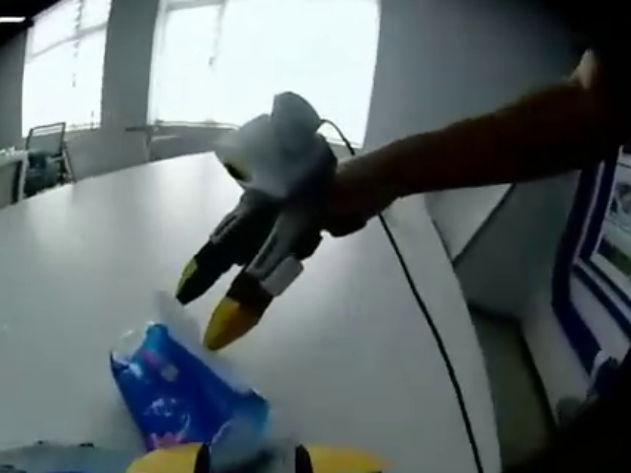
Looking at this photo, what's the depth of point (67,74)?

It's roughly 2.17 m from the lens.

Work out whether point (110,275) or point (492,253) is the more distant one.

Point (492,253) is more distant.

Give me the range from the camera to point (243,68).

That's 1.89 m.

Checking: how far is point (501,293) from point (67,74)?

My estimate is 4.34 m.

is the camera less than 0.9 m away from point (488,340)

No

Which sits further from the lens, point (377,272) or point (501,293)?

Point (501,293) is the more distant one.

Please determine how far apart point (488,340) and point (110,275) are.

Estimated: 2.04 m.

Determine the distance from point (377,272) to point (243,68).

I get 1.93 m.

